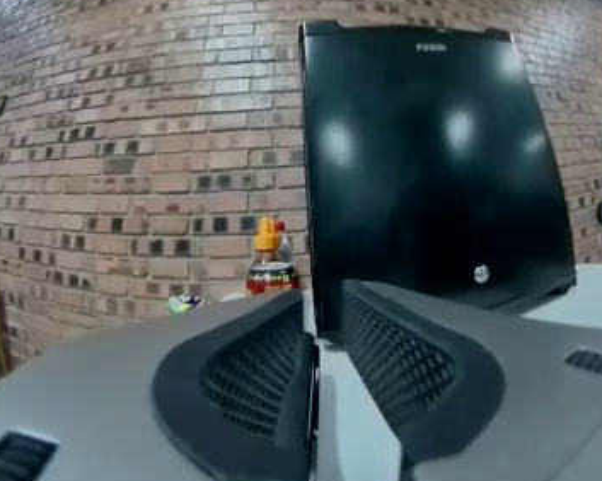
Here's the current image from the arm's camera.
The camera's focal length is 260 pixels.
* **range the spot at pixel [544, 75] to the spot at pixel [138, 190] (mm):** 1673
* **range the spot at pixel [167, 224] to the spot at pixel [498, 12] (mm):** 1648
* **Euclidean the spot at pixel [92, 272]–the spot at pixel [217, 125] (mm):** 595
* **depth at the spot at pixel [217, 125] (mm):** 700
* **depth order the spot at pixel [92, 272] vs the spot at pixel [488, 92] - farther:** spot at pixel [92, 272]
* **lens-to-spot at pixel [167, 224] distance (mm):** 706
